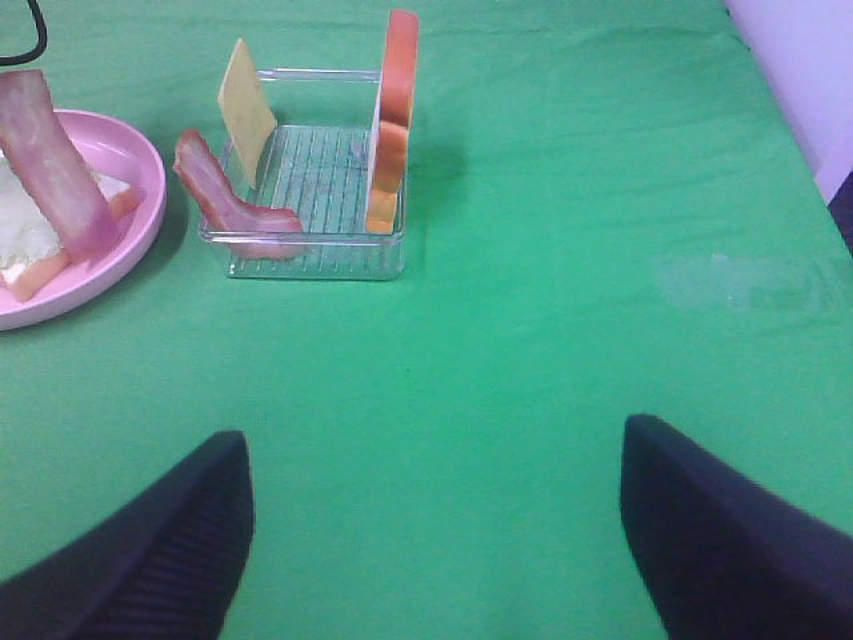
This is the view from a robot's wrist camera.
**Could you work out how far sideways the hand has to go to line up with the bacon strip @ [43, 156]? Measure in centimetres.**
23.4 left

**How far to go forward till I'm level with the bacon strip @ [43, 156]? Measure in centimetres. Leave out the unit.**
33.0

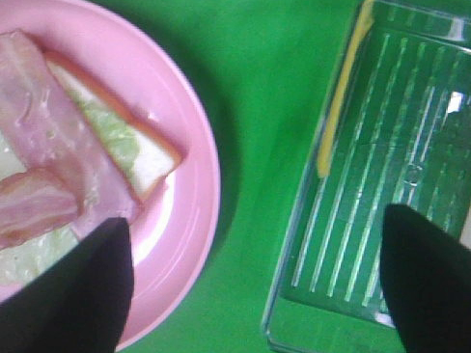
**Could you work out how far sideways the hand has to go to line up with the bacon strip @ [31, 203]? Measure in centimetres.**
11.6 left

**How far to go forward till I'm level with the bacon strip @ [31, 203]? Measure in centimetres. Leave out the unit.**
13.4

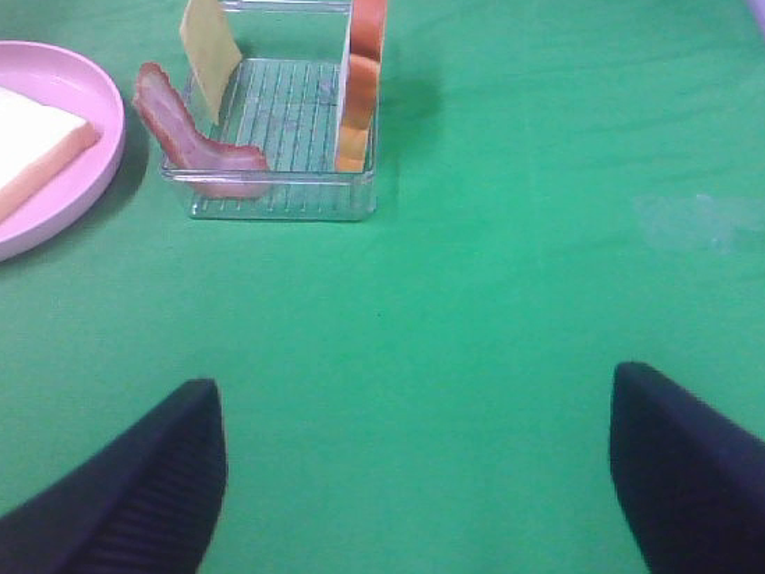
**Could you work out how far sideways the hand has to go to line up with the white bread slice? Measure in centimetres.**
25.1 left

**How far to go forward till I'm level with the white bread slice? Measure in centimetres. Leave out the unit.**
36.6

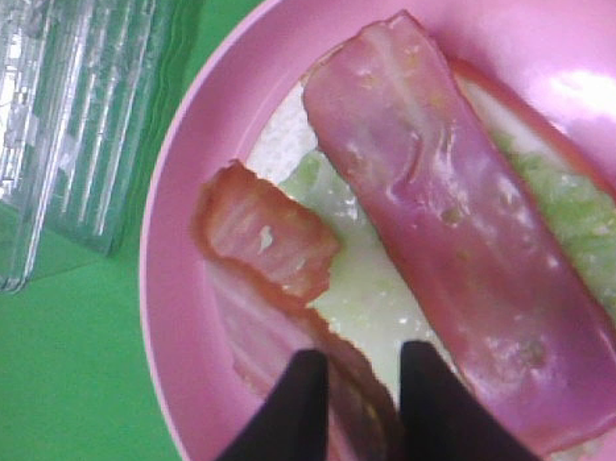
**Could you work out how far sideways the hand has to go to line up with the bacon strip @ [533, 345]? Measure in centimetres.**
4.9 right

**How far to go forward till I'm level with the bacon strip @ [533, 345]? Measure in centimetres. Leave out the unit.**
4.9

